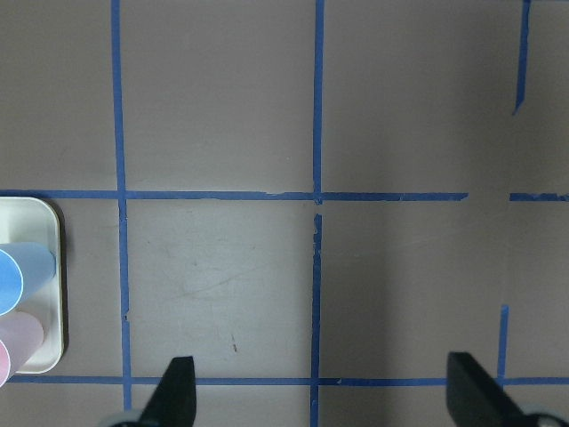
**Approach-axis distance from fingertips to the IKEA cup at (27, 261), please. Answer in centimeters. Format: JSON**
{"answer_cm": 28.7}

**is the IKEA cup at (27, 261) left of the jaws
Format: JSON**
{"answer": true}

